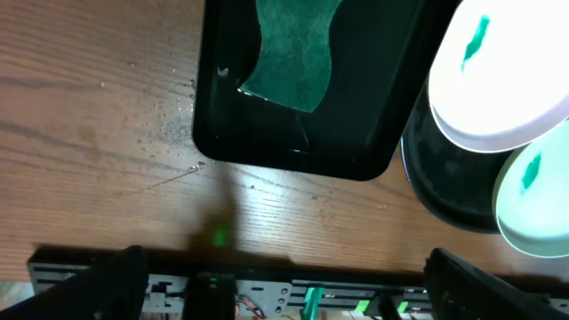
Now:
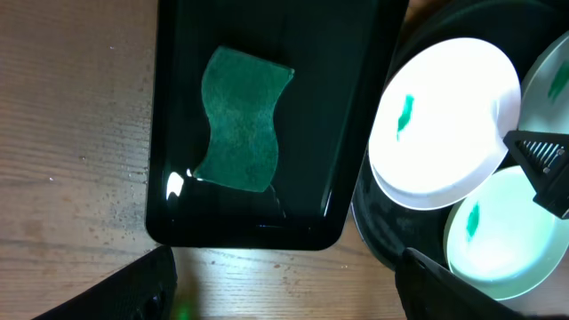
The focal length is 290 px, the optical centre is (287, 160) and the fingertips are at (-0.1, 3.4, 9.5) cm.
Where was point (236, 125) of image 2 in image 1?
[289, 33]
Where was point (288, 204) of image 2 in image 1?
[333, 131]
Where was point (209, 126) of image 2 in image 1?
[260, 35]
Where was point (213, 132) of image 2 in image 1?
[265, 41]
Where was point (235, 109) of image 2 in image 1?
[290, 14]
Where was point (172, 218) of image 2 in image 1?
[217, 135]
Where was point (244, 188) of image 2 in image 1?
[292, 106]
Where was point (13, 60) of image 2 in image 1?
out of view
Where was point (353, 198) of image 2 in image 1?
[404, 132]
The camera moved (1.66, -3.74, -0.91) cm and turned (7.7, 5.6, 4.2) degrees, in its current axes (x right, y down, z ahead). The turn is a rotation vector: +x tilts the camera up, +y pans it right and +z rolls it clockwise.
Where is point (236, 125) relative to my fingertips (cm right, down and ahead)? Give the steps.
In image 1: (289, 33)
Lens distortion: small
With the camera's turn undone = (289, 33) rotated by (-7.7, -5.6, -4.2) degrees = (254, 78)
Shift in y = 78 - 125 = -47 px
Pixels from centre = 78 - 160 = -82 px
Depth = (focal length * move down - pixels from centre * move ahead) / shift = (290 * (-3.74) - (-82) * (-0.91)) / (-47) = (-1084.6 - 74.62) / (-47) = -1159.22 / (-47) = 24.7 cm
Right of the camera = (x - centre x) * depth / focal length = (236 - 287) * 24.7 / 290 = -4.3 cm
Down from the camera = (y - centre y) * depth / focal length = (125 - 160) * 24.7 / 290 = -3.0 cm
From the fingertips = (right, down, depth) - fingertips = (-4.3, -3.0, 24.7) - (-0.1, 3.4, 9.5) = (-4.2, -6.4, 15.2) cm
Is that point where the fingertips would close? no
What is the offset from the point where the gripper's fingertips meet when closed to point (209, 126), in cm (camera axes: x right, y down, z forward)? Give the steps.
In image 1: (260, 35)
Lens distortion: small
With the camera's turn undone = (260, 35) rotated by (-7.7, -5.6, -4.2) degrees = (226, 81)
Shift in y = 81 - 126 = -45 px
Pixels from centre = 81 - 160 = -79 px
Depth = (focal length * move down - pixels from centre * move ahead) / shift = (290 * (-3.74) - (-79) * (-0.91)) / (-45) = (-1084.6 - 71.89) / (-45) = -1156.49 / (-45) = 25.7 cm
Right of the camera = (x - centre x) * depth / focal length = (209 - 287) * 25.7 / 290 = -6.9 cm
Down from the camera = (y - centre y) * depth / focal length = (126 - 160) * 25.7 / 290 = -3.0 cm
From the fingertips = (right, down, depth) - fingertips = (-6.9, -3.0, 25.7) - (-0.1, 3.4, 9.5) = (-6.8, -6.4, 16.2) cm
Is that point where the fingertips would close? no
